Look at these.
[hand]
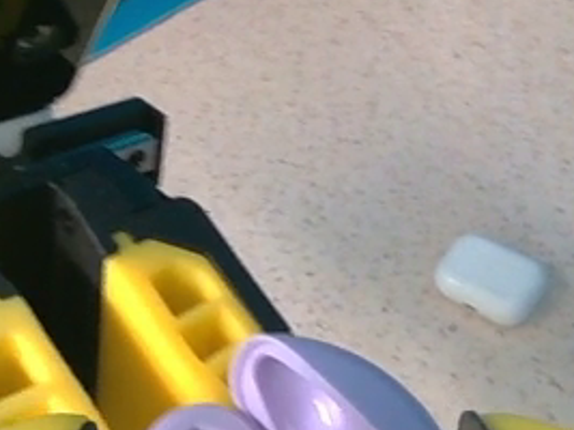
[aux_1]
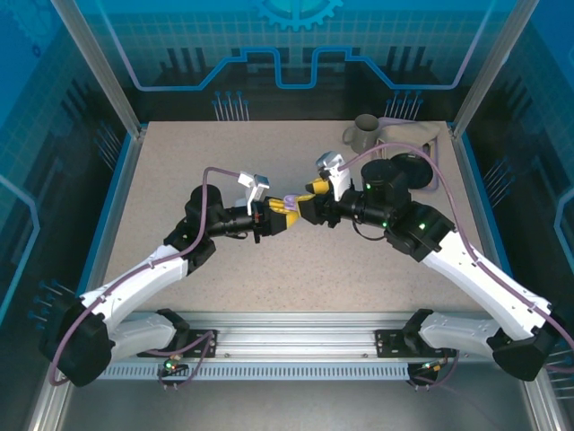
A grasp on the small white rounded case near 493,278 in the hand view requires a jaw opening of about 5.8 cm.
